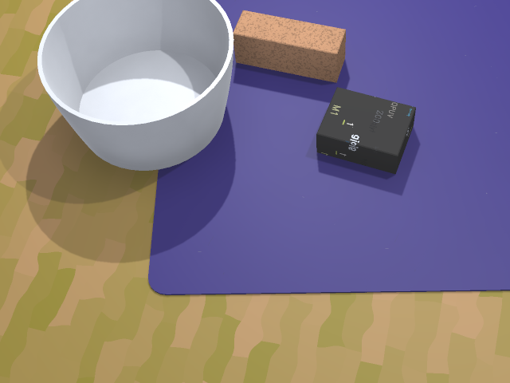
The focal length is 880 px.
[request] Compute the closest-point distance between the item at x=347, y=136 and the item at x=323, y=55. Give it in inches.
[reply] 1.1
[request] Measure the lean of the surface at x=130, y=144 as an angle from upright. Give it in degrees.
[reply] 10
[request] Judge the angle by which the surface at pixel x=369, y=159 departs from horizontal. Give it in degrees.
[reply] 90
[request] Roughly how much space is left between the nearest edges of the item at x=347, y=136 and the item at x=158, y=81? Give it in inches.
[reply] 3.3
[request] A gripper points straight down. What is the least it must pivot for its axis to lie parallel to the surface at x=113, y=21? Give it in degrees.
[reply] 10
